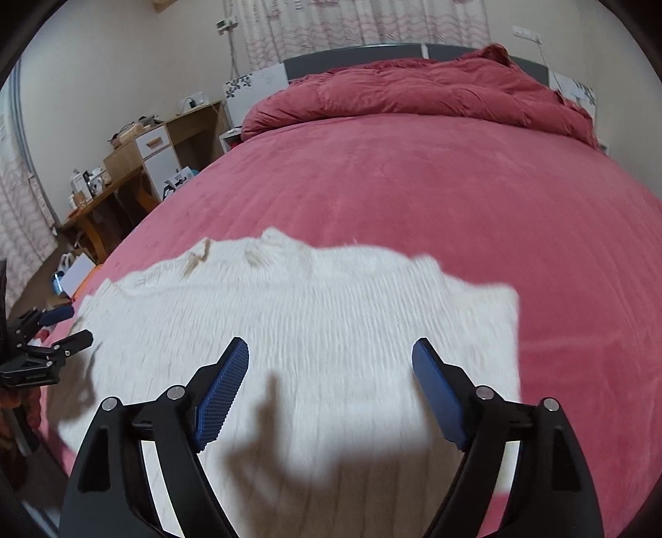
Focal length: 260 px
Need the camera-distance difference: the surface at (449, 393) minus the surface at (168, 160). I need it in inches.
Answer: -47.9 inches.
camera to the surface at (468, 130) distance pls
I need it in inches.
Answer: 22.4 inches from the camera.
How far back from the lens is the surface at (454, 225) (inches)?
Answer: I'd say 10.4 inches.
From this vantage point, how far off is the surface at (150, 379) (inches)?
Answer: Roughly 5.8 inches.
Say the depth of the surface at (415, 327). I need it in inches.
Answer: Maybe 5.9 inches.
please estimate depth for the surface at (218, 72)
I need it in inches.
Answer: Approximately 56.6 inches.
